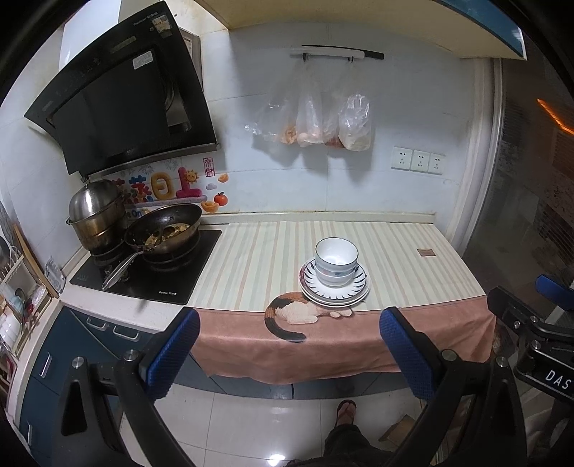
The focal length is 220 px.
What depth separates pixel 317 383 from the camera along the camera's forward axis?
0.74 meters

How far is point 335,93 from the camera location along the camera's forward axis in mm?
591

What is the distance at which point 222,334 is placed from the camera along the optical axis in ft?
1.66

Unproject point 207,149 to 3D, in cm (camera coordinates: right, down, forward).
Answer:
(-28.9, -33.8, 69.7)

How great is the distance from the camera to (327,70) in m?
0.57

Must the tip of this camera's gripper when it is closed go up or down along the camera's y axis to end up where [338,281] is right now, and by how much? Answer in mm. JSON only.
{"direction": "down", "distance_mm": 65}

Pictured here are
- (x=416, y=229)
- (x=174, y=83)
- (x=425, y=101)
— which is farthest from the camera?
(x=416, y=229)

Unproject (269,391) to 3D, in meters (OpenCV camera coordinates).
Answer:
(-0.084, 0.681, 0.833)

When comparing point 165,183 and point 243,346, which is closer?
point 243,346

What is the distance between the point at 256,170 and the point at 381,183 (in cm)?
51.8

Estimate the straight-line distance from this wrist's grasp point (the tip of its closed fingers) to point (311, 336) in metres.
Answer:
0.42

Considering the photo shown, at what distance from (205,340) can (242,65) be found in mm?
889

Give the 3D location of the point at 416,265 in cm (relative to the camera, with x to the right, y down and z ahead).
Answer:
(46.3, 7.9, 68.1)

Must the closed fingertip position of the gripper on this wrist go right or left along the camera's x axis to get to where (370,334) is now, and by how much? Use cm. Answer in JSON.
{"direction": "right", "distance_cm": 20.8}

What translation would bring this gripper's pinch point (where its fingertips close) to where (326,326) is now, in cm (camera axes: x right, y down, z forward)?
(9.8, 17.5, 38.9)

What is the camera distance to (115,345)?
2.044 ft

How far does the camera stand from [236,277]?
681 mm

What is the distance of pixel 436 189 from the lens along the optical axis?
81.6 cm

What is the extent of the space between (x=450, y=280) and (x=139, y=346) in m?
1.12

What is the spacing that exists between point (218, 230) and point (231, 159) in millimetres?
310

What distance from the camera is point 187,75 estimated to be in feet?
1.47

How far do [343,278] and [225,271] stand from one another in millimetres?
387

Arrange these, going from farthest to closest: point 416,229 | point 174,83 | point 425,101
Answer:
1. point 416,229
2. point 425,101
3. point 174,83

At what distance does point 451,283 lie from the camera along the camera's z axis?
591 millimetres

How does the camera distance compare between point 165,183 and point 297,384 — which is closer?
point 297,384

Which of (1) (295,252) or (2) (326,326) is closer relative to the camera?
(2) (326,326)

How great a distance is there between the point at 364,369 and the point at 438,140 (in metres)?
0.92
